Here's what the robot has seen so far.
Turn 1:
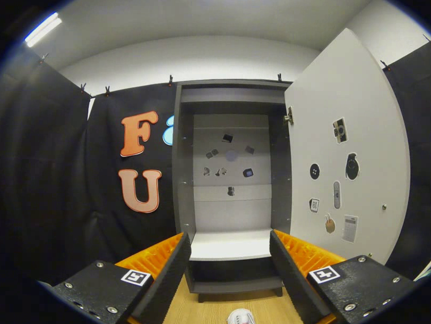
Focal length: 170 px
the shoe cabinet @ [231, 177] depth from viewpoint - 75 cm.
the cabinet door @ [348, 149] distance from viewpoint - 23 cm.
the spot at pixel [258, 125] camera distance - 78 cm.
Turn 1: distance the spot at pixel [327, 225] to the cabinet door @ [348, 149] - 18 cm.
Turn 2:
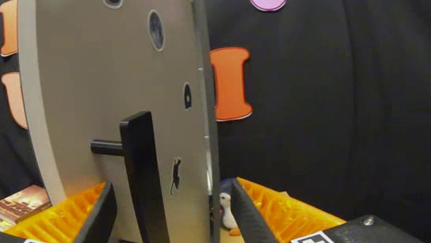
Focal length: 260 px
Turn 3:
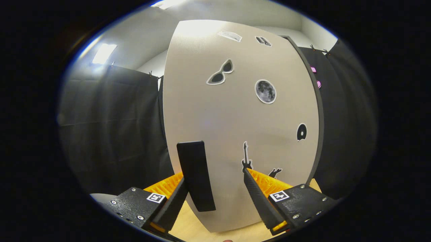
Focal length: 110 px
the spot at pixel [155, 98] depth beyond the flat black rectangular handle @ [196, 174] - 89 cm.
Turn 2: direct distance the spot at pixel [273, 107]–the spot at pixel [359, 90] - 38 cm.
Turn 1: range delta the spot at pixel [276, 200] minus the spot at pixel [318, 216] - 36 cm.
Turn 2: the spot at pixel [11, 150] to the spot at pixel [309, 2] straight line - 146 cm.
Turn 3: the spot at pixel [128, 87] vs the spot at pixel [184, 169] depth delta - 57 cm.
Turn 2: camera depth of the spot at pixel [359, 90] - 93 cm.
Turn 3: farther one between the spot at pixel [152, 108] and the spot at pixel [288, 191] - The spot at pixel [152, 108].
